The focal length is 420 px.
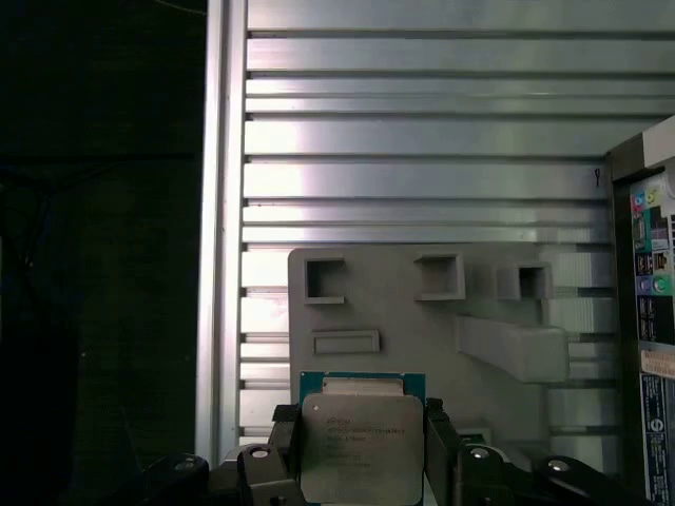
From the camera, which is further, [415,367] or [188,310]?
[188,310]

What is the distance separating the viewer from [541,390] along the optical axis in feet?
1.16

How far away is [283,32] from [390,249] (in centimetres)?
22.7

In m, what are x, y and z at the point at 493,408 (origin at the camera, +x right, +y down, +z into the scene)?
(0.133, 0.128, 0.352)

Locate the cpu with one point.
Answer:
(361, 438)

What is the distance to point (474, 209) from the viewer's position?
14.71 inches

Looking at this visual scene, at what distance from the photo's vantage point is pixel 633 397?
34.5 cm

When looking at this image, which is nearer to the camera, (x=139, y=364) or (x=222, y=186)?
(x=222, y=186)

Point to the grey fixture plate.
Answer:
(423,316)

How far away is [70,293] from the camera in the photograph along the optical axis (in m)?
1.21

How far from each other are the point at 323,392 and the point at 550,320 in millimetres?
288

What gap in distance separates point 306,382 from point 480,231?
26.3cm

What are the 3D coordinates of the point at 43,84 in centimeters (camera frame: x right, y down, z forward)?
(-89.7, -53.1, 127.2)

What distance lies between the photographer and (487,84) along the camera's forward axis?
0.38 meters

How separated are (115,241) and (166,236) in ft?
0.50

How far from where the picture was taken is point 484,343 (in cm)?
29.3

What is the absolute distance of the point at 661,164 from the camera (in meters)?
0.31

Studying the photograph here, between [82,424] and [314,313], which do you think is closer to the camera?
[314,313]

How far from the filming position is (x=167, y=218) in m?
1.23
